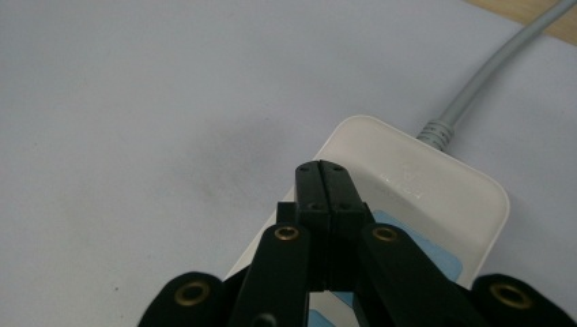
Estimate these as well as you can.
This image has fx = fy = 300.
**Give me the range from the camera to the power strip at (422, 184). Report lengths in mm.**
110

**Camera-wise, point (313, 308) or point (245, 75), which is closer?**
point (313, 308)

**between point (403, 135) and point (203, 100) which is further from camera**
point (203, 100)

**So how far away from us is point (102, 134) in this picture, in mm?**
187

